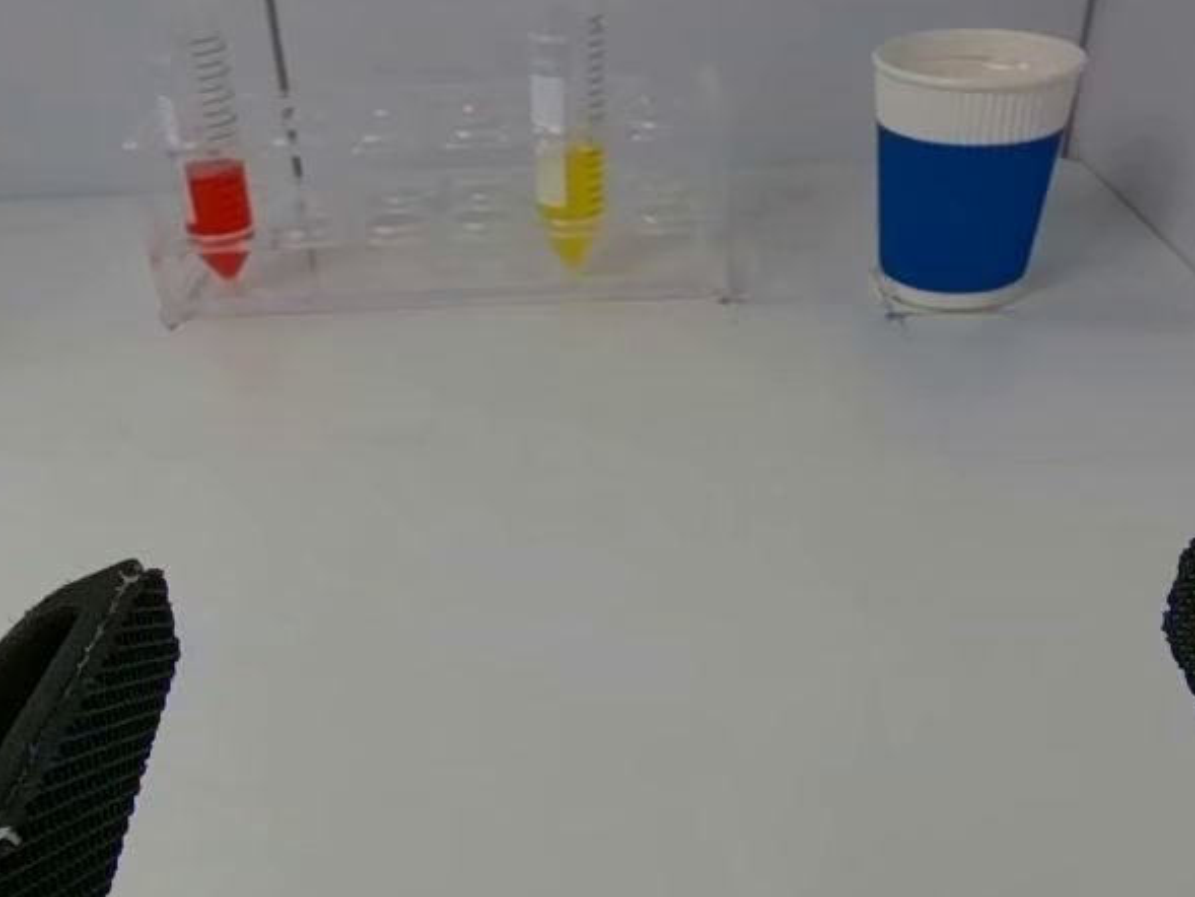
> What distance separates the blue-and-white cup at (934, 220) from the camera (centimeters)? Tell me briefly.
Along the camera's viewing axis, the blue-and-white cup at (934, 220) is 50.4 cm out.
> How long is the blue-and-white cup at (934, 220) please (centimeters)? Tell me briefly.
Along its longest axis, the blue-and-white cup at (934, 220) measures 11.1 cm.
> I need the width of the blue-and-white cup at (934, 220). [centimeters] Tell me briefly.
In reality, the blue-and-white cup at (934, 220) is 6.4 cm wide.
